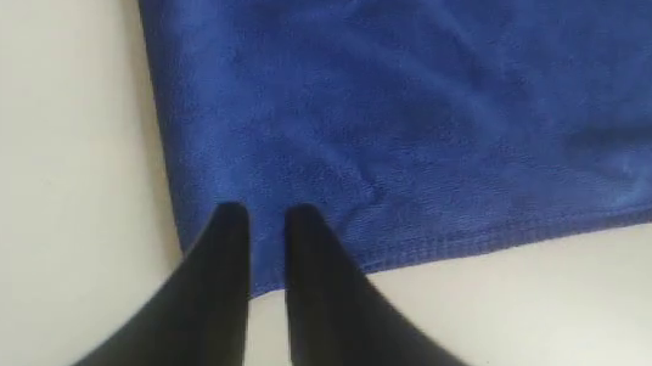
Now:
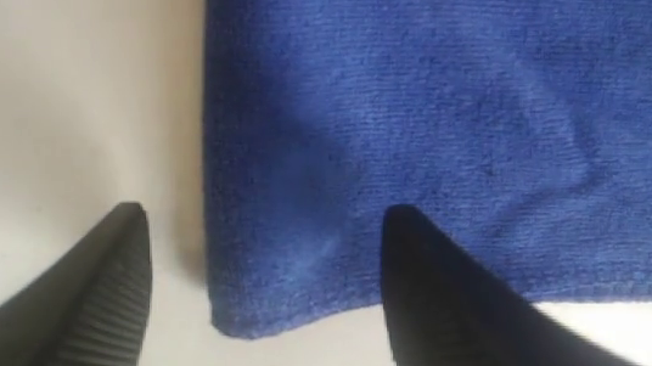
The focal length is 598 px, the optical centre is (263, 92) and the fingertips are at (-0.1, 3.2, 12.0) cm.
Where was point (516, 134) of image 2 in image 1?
[330, 179]
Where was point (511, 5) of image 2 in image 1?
[309, 118]
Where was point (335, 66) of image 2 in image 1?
[230, 163]
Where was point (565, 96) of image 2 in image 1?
[350, 156]
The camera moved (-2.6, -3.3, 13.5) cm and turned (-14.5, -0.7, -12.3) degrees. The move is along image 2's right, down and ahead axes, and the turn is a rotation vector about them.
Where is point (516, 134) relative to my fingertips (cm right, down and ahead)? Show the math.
In image 1: (330, 179)
Lens distortion: small
Corrected for the turn = (330, 179) rotated by (14.5, 0.7, 12.3) degrees = (333, 41)
Shift in x = 333 - 516 = -183 px
Pixels from centre = 333 - 263 = 70 px
Depth = (focal length × move right - pixels from centre × move ahead) / shift = (598 × (-2.6) - 70 × 13.5) / (-183) = (-1554.8 - 945) / (-183) = -2499.8 / (-183) = 13.7 cm
Right of the camera = (x - centre x) × depth / focal length = (516 - 263) × 13.7 / 598 = 5.8 cm
Down from the camera = (y - centre y) × depth / focal length = (134 - 92) × 13.7 / 598 = 1.0 cm
Offset = (right, down, depth) - fingertips = (5.8, 1.0, 13.7) - (-0.1, 3.2, 12.0) = (5.9, -2.2, 1.7) cm
Would closing now pinch that exact spot? no
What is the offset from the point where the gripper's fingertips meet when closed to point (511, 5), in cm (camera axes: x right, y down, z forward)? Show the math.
In image 1: (309, 118)
Lens distortion: small
Corrected for the turn = (309, 118) rotated by (14.5, 0.7, 12.3) degrees = (327, -24)
Shift in x = 327 - 511 = -184 px
Pixels from centre = 327 - 263 = 64 px
Depth = (focal length × move right - pixels from centre × move ahead) / shift = (598 × (-2.6) - 64 × 13.5) / (-184) = (-1554.8 - 864) / (-184) = -2418.8 / (-184) = 13.1 cm
Right of the camera = (x - centre x) × depth / focal length = (511 - 263) × 13.1 / 598 = 5.4 cm
Down from the camera = (y - centre y) × depth / focal length = (5 - 92) × 13.1 / 598 = -1.9 cm
Offset = (right, down, depth) - fingertips = (5.4, -1.9, 13.1) - (-0.1, 3.2, 12.0) = (5.5, -5.1, 1.1) cm
Would closing now pinch that exact spot? no
